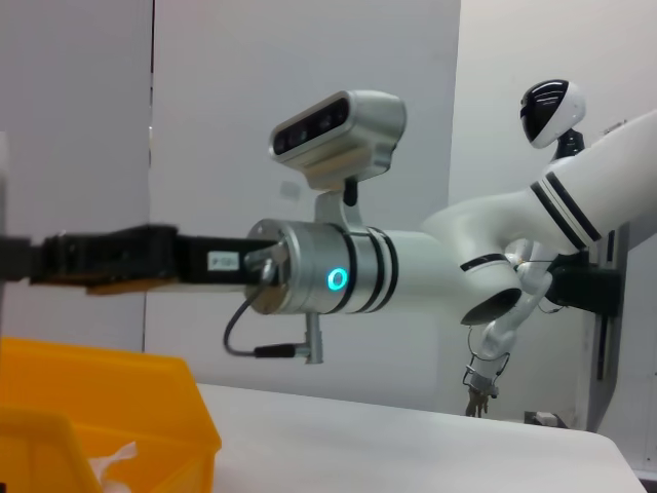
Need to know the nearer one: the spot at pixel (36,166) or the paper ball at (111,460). the paper ball at (111,460)
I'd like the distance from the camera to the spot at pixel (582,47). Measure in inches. about 93.8 inches
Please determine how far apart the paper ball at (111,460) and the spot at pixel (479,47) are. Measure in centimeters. about 234.8 centimeters
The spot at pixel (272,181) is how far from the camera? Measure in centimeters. about 84.3 centimeters
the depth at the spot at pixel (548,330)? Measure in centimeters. about 245.5 centimeters
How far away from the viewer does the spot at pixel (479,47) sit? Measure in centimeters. about 244.1 centimeters
